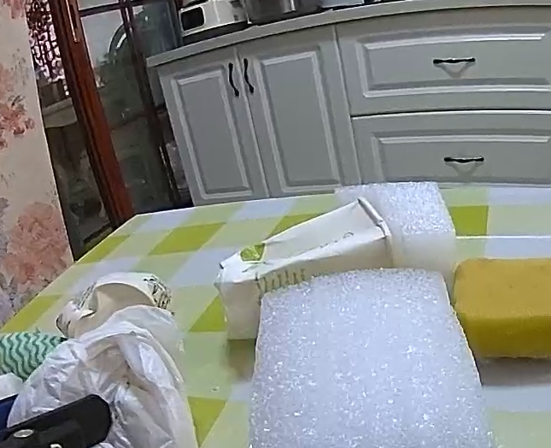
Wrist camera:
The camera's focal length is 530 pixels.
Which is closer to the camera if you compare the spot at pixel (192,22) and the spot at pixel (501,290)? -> spot at pixel (501,290)
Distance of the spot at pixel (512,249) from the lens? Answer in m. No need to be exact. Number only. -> 0.3
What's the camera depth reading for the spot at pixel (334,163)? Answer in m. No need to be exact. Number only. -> 1.9
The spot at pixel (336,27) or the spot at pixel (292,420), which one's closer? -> spot at pixel (292,420)
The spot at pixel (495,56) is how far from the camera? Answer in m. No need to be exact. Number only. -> 1.5
